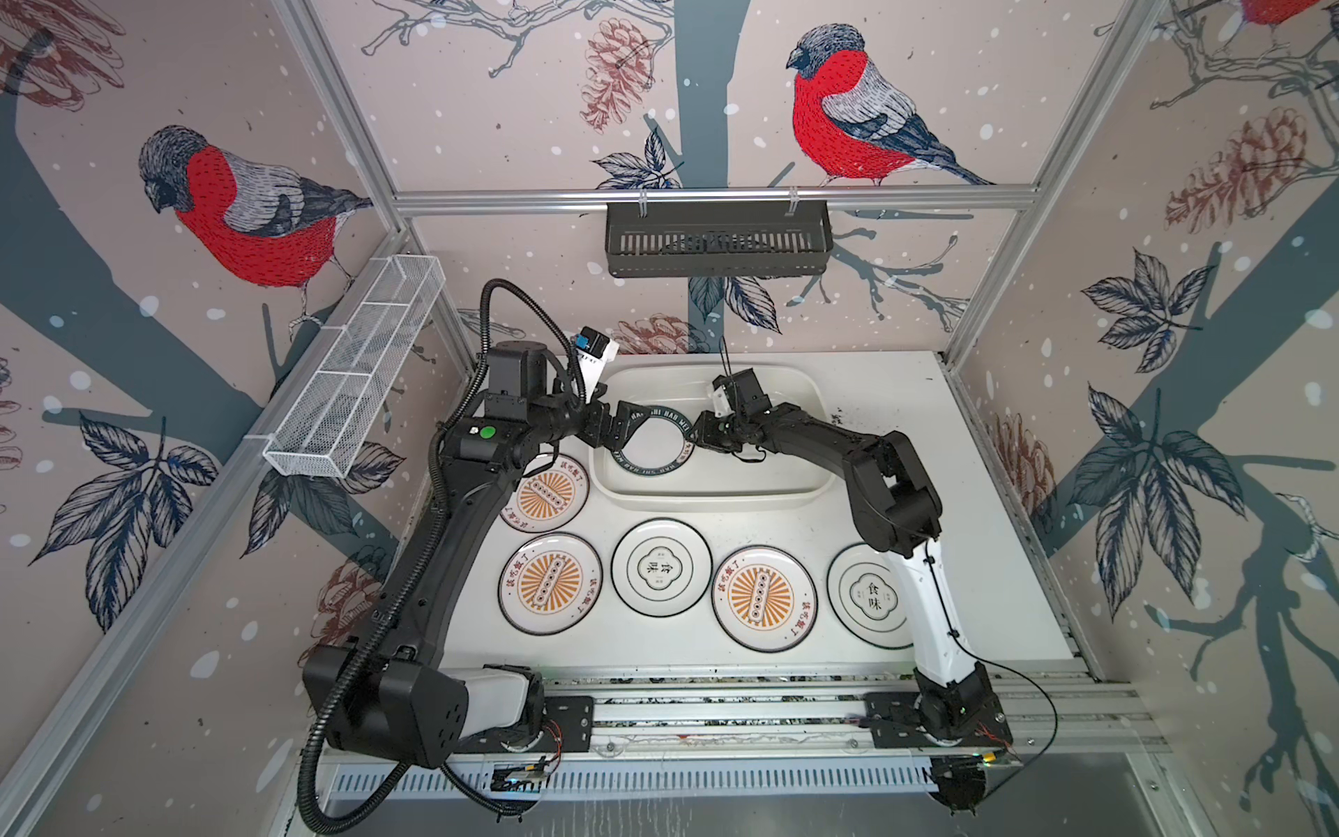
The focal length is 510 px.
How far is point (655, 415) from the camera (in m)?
1.103
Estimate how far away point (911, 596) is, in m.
0.632
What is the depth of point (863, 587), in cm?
87.5
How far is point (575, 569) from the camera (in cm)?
90.2
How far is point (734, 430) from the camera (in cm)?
90.9
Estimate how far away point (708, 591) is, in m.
0.862
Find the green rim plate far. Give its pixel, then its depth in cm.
(655, 448), 104.7 cm
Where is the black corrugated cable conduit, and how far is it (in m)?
(575, 363), 0.624 m
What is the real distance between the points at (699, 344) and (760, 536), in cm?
50.8
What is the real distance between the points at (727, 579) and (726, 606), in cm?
4.6
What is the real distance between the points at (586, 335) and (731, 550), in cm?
49.1
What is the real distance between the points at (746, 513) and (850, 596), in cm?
22.9
